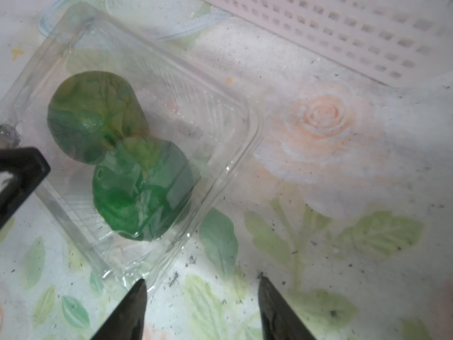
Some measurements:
[request] To set a sponge in the same half of the image as the green fruit @ (95, 114), should the robot put it in the right or left half?
[reply] left
[request] Is it true that the green fruit @ (95, 114) is anywhere but the right half of the image?
[reply] yes
